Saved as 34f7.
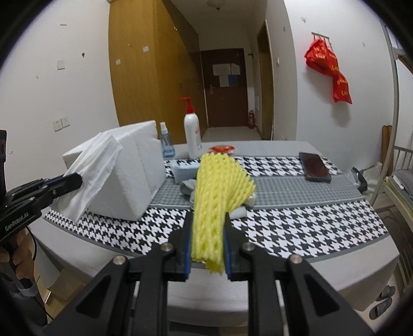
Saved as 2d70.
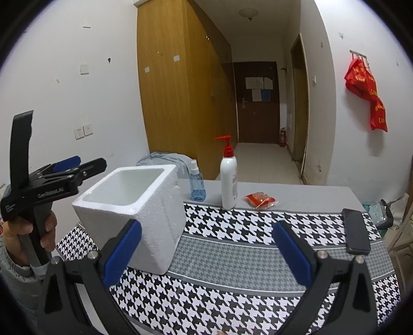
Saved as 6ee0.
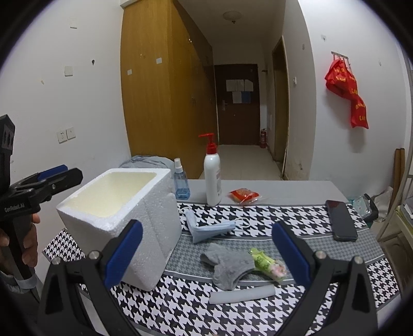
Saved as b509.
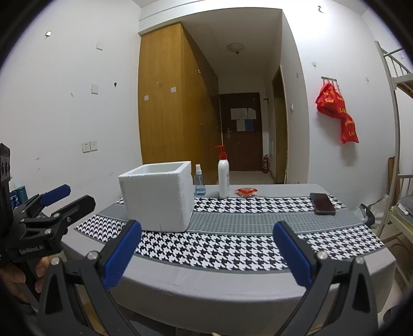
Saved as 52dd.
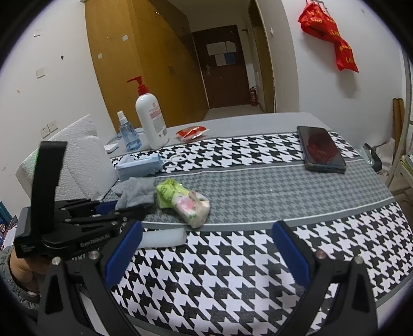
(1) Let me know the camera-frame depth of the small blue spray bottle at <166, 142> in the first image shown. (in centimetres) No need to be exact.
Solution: Somewhere near 54 centimetres.
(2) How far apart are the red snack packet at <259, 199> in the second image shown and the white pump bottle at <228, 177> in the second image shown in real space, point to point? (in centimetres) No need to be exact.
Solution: Best guess: 12 centimetres.
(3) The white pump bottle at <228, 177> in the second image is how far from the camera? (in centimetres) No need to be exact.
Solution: Its depth is about 39 centimetres.
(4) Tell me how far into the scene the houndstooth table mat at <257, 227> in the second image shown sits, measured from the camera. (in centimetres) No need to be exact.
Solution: I'd say 36 centimetres.
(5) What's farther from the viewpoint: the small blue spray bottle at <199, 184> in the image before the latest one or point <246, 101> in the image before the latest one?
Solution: Point <246, 101> in the image before the latest one lies farther out.
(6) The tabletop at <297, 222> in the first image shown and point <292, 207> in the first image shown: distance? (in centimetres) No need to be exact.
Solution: That's roughly 4 centimetres.
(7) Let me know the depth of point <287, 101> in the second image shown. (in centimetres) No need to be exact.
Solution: Its depth is about 286 centimetres.
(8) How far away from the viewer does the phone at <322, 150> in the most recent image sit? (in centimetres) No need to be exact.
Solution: Somewhere near 22 centimetres.
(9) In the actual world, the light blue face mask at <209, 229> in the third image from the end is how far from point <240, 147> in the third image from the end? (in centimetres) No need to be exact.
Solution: approx 360 centimetres
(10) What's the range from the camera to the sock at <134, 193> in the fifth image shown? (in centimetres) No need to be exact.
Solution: The sock at <134, 193> in the fifth image shown sits about 21 centimetres away.
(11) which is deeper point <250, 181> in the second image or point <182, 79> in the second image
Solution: Point <250, 181> in the second image is further.
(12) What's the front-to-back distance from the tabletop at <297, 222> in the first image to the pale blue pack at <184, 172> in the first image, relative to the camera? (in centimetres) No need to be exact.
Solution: Something like 14 centimetres.
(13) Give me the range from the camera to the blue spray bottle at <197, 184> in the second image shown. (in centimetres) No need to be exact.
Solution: 47 centimetres.
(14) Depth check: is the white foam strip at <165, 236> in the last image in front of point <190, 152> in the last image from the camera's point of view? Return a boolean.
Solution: true
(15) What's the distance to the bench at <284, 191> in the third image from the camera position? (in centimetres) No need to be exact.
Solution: 48 centimetres from the camera.
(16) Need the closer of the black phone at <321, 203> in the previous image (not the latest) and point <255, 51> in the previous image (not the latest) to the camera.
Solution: the black phone at <321, 203> in the previous image (not the latest)
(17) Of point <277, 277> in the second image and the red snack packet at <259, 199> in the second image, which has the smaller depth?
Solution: Should be point <277, 277> in the second image.
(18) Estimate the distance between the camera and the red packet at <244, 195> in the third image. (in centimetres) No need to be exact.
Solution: It's 45 centimetres away.
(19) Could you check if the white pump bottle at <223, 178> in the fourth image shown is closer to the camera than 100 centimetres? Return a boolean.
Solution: true
